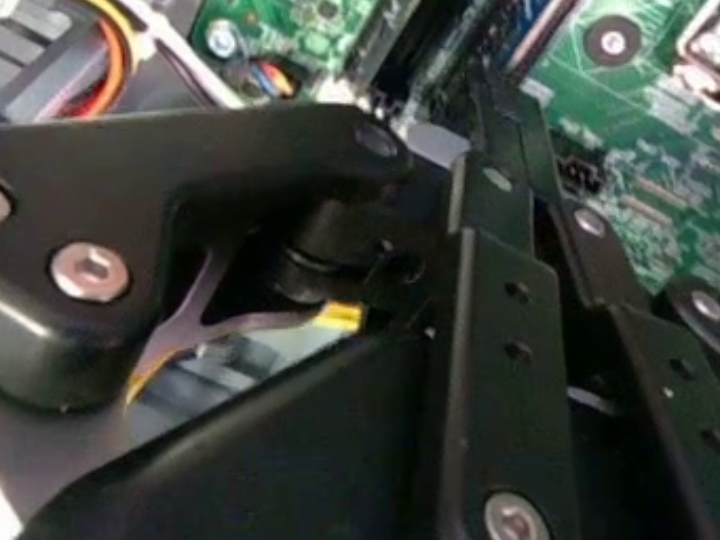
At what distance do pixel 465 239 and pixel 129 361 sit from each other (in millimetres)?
43

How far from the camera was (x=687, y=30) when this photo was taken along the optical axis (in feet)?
0.54

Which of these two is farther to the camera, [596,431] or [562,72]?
[562,72]

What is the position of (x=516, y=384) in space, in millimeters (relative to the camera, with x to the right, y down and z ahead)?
(15, 11, 81)

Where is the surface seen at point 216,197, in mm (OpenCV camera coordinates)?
(-16, -8, 96)

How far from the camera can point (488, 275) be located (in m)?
0.10

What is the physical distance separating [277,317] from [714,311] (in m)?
0.06

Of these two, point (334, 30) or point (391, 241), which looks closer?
point (391, 241)

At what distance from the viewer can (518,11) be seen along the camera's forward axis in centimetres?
16.7

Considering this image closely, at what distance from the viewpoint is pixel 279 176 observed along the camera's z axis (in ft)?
0.34

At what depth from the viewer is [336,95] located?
0.18 m

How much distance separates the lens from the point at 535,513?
69 millimetres

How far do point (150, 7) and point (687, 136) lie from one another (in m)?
0.12

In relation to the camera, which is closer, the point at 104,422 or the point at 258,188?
the point at 104,422

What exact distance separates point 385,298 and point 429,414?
0.04 meters

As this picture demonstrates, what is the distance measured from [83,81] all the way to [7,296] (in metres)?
0.10

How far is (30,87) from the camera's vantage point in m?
0.15

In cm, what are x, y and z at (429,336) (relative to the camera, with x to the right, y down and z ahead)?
(0.8, 0.7, 9.3)

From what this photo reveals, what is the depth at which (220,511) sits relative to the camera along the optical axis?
6.6 centimetres

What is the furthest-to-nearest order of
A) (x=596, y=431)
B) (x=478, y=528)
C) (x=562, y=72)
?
(x=562, y=72)
(x=596, y=431)
(x=478, y=528)

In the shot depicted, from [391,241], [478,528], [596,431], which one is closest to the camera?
[478,528]

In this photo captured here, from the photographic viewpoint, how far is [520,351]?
0.285 feet
